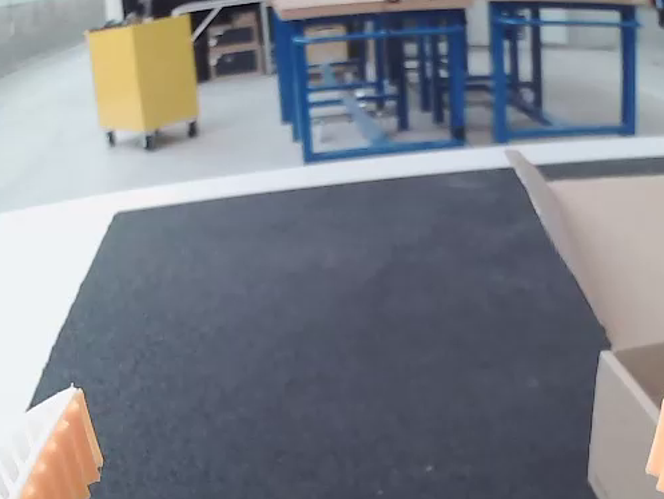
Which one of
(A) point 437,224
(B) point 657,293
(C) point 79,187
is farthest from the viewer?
(C) point 79,187

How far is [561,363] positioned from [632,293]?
147 mm

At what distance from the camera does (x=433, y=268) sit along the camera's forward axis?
27.20 inches

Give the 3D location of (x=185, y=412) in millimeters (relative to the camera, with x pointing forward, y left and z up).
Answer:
(498, 104, -113)

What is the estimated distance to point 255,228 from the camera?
838 millimetres

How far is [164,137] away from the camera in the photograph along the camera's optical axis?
505.4 cm

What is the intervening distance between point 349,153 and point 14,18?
777.8 cm

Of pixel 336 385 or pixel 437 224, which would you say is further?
pixel 437 224

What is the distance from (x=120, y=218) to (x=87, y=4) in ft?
32.84

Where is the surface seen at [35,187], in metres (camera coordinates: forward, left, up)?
(4.207, 1.851, 0.401)

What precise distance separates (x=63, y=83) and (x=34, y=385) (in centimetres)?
946.9

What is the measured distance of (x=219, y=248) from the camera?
78.9 cm

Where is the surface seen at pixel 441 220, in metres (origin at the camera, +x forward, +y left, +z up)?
(0.812, -0.121, 0.033)

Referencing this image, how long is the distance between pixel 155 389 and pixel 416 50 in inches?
186.89

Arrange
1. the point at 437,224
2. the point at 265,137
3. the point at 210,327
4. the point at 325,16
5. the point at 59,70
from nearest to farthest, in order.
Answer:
the point at 210,327
the point at 437,224
the point at 325,16
the point at 265,137
the point at 59,70

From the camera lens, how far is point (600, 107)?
4868 mm

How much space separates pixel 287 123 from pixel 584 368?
4583 mm

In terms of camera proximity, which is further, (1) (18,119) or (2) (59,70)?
(2) (59,70)

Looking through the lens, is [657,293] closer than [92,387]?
Yes

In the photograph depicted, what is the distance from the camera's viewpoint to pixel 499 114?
125.33 inches

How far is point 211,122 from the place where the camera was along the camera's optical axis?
5303mm

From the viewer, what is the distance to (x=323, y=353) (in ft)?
1.84

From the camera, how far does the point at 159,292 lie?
2.284 ft
